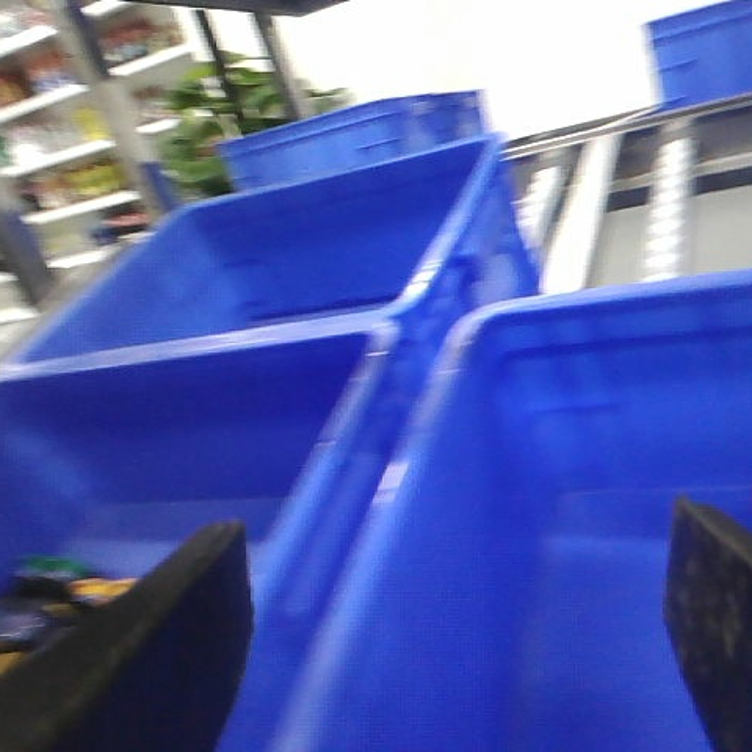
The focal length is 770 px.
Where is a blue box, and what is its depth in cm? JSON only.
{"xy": [409, 242], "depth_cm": 85.1}
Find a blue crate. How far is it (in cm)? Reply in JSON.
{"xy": [494, 622], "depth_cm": 43.3}
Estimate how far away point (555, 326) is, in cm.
46.7
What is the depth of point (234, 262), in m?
0.943
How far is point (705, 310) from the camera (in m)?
0.429
